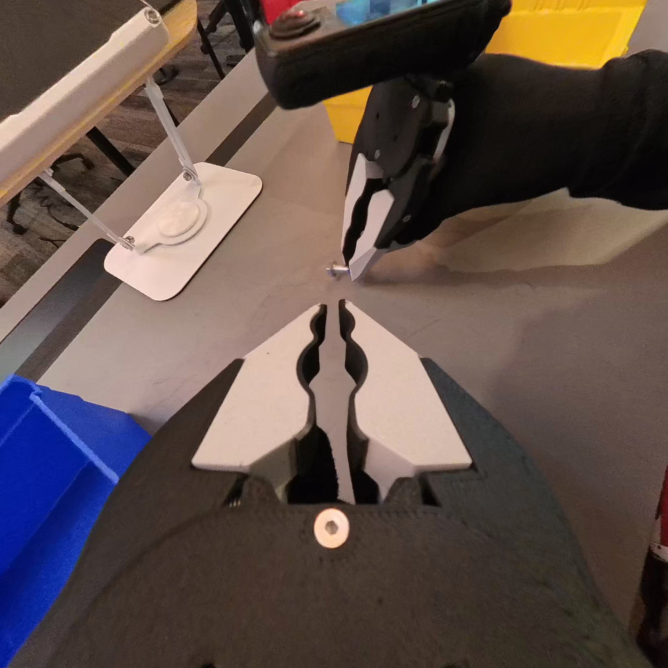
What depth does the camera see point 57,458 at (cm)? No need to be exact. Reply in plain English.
The camera sees point 57,458 at a depth of 26 centimetres.
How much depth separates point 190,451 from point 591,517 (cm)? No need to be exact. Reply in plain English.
With point 190,451 set to zero depth, point 591,517 sits at 12 centimetres.
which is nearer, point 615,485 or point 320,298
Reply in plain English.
Looking at point 615,485 and point 320,298, the camera sits closer to point 615,485.
